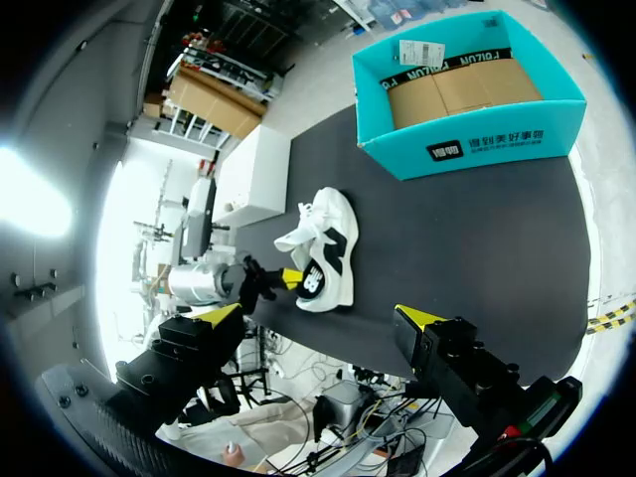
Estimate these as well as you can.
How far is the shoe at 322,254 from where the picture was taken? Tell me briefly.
Close to 0.421 m.
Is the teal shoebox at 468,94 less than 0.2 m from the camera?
No.
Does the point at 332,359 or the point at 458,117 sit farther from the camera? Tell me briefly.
I'd go with the point at 332,359.
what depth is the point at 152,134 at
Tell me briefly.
It's 3.459 m away.
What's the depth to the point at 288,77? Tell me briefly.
The camera is 2.775 m from the point at 288,77.
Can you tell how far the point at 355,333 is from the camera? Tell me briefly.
Looks like 0.432 m.
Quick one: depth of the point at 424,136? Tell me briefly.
Roughly 0.254 m from the viewpoint.
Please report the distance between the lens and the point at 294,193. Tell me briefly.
The camera is 0.678 m from the point at 294,193.
